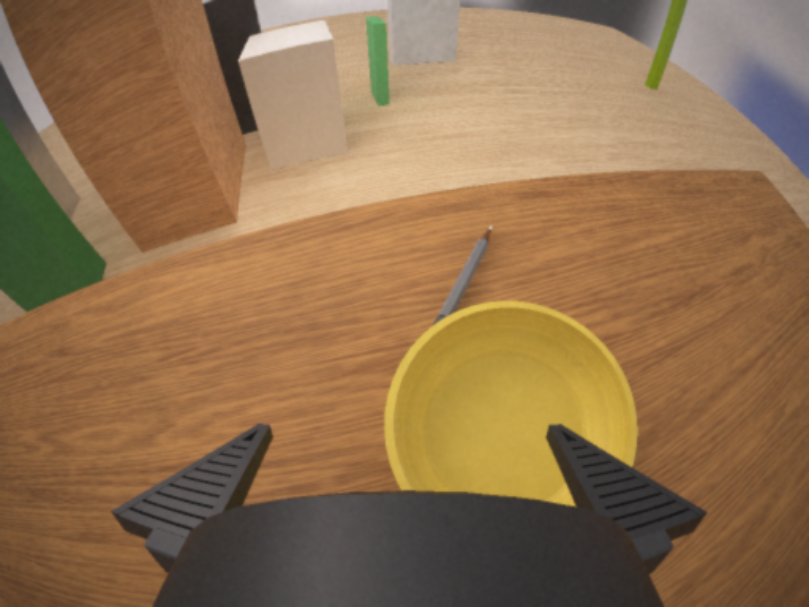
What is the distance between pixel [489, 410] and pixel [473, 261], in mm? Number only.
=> 119
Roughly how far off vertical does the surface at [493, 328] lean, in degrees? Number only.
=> 32
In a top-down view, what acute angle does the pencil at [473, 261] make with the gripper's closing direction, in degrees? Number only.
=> 63
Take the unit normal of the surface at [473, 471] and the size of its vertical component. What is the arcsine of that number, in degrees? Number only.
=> 90
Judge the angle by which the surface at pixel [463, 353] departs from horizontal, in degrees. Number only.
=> 44
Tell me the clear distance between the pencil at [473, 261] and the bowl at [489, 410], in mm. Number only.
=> 18
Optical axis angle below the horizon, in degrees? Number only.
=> 58
